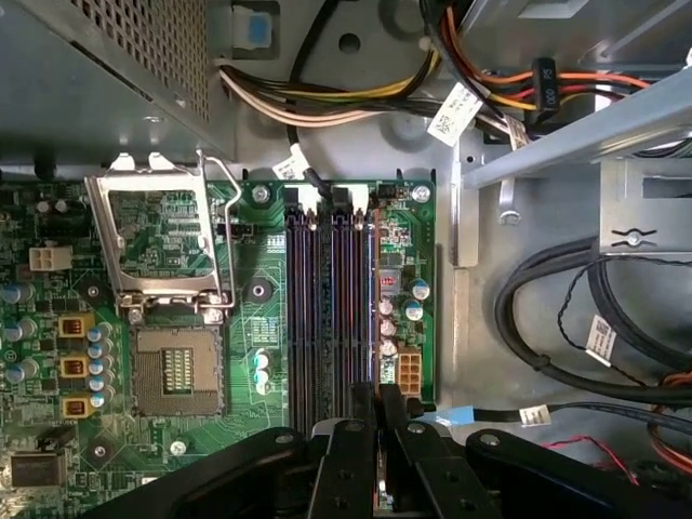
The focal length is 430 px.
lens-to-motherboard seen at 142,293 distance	18.8 cm
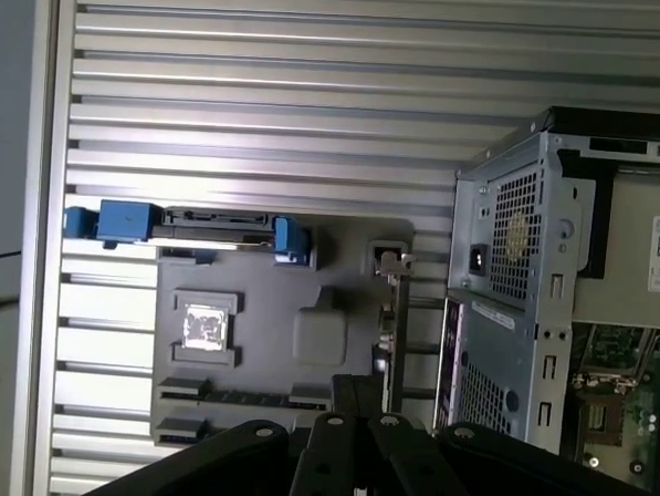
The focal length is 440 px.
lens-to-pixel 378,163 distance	37.5 cm
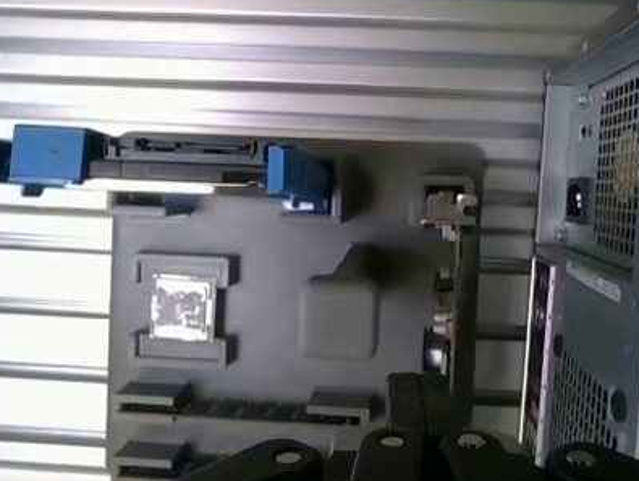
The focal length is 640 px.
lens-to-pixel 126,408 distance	37.7 cm
